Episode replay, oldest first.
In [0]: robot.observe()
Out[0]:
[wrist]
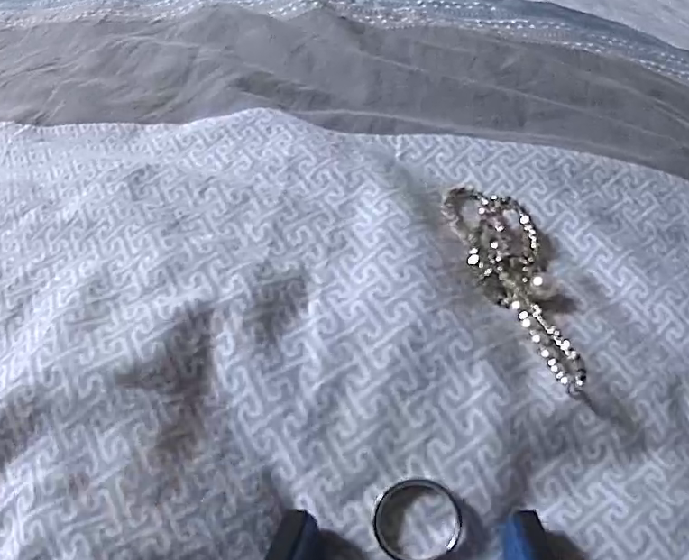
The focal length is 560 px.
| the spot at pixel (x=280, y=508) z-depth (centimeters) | 11.1 |
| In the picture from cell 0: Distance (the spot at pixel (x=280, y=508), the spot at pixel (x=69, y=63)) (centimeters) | 29.2 |
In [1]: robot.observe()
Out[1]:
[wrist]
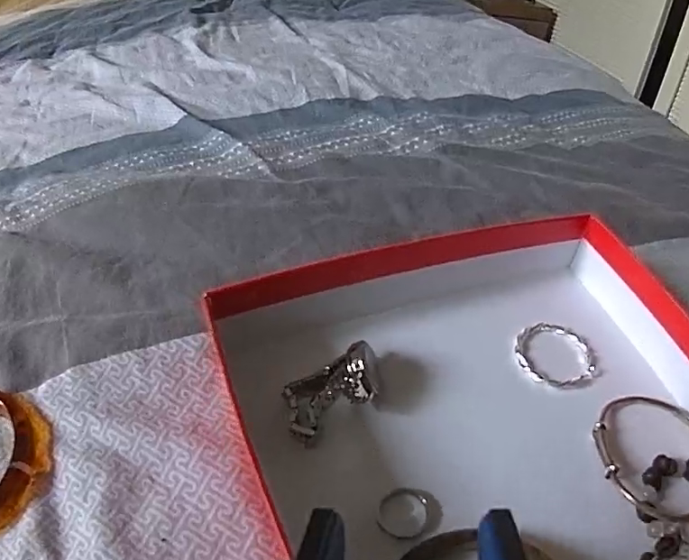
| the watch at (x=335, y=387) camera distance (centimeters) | 22.7 |
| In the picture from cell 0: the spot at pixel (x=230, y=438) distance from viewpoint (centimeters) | 12.3 |
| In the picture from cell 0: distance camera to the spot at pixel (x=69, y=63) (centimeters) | 28.4 |
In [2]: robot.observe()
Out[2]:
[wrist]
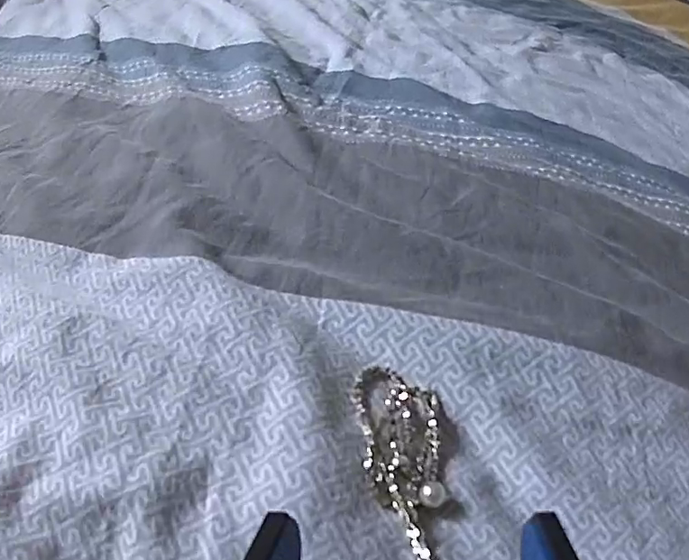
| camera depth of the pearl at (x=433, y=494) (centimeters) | 15.4 |
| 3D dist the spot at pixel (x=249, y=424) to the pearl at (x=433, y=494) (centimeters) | 6.1 |
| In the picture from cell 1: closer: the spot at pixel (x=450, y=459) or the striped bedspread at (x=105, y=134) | spot at pixel (x=450, y=459) |
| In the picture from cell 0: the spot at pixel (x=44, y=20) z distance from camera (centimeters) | 35.8 |
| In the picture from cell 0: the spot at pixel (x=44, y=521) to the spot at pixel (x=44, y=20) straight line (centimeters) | 40.3 |
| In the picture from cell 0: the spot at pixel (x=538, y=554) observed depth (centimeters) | 8.9 |
